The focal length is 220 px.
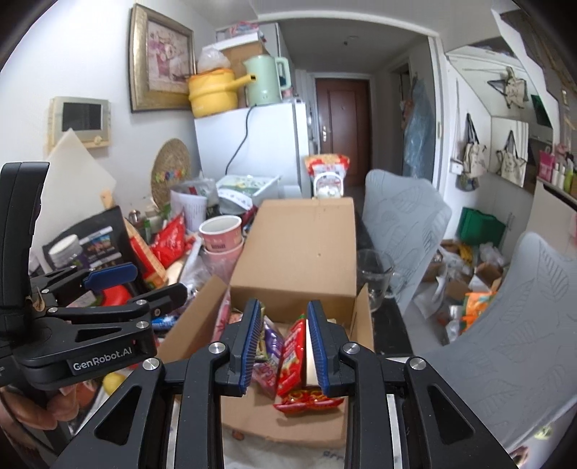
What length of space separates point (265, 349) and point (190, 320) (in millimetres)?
120

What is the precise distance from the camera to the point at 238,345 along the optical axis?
0.084 m

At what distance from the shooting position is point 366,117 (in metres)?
3.063

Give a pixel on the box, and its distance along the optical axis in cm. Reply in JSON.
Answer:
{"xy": [289, 422], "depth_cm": 24.3}

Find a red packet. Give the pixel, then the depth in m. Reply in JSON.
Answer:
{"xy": [292, 355], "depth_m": 0.283}

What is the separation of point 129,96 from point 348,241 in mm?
842

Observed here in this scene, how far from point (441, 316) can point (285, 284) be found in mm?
1313

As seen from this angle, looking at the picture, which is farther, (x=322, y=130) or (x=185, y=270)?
(x=322, y=130)

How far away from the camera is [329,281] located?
37.3 centimetres

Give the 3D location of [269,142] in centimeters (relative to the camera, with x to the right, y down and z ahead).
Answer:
(-6.4, -44.1, 87.0)

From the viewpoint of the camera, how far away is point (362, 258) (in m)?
0.430

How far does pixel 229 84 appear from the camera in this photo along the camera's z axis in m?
0.718

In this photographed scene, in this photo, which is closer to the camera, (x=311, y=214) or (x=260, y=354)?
(x=260, y=354)

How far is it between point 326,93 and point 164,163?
3451mm

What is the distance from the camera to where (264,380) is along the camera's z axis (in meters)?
0.274

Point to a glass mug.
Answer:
[375,274]

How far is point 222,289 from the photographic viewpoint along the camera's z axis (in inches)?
15.20

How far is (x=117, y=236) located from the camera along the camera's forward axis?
0.341m

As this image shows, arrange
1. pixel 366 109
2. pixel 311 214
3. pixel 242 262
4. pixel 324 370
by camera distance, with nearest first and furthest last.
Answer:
pixel 324 370, pixel 242 262, pixel 311 214, pixel 366 109

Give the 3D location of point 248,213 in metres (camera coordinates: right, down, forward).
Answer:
(-0.081, -0.075, 0.497)
